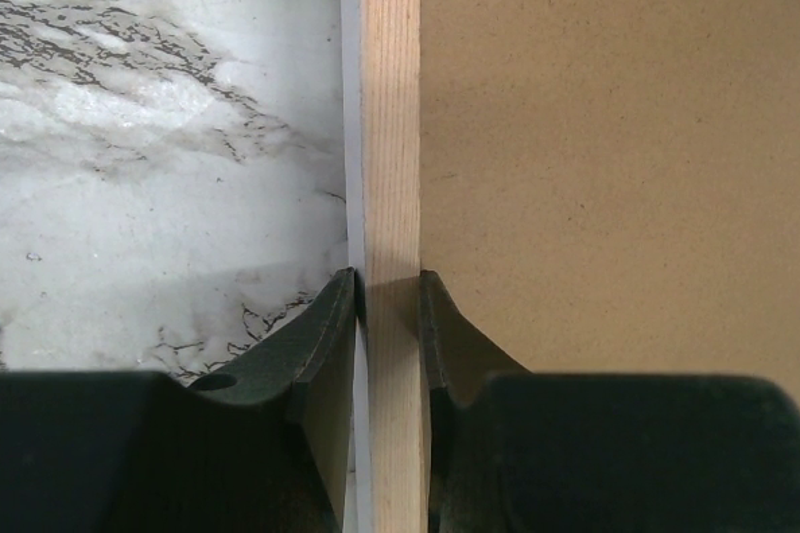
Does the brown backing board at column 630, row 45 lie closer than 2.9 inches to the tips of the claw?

no

